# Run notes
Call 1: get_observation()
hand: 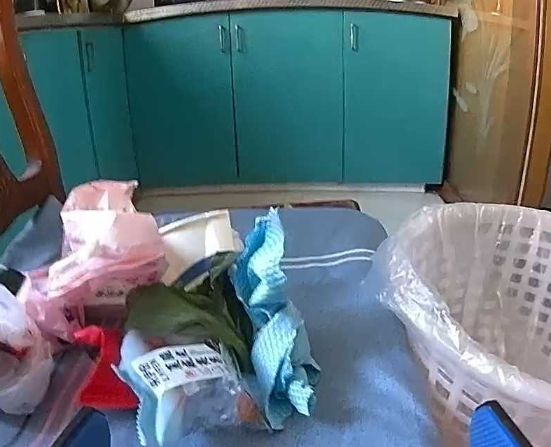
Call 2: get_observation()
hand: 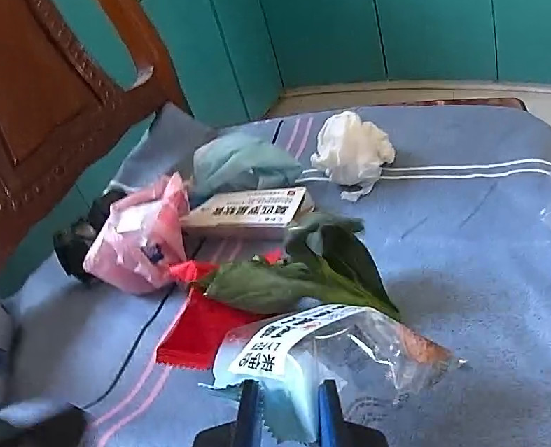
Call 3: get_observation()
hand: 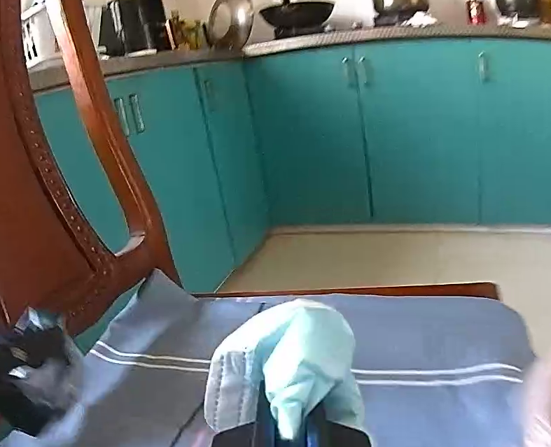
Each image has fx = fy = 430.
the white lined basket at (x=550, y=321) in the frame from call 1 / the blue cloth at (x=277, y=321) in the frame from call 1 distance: 33.7 cm
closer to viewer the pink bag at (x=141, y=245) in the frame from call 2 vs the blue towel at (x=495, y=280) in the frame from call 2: The blue towel
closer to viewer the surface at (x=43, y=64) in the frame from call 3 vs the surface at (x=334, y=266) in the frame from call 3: The surface at (x=43, y=64) in the frame from call 3
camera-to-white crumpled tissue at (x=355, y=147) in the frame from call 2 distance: 31.3 cm
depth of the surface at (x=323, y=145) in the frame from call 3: 161.3 cm
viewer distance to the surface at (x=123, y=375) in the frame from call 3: 40.7 cm
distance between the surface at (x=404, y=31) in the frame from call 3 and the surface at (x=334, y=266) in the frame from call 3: 86.7 cm
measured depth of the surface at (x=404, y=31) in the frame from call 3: 135.0 cm
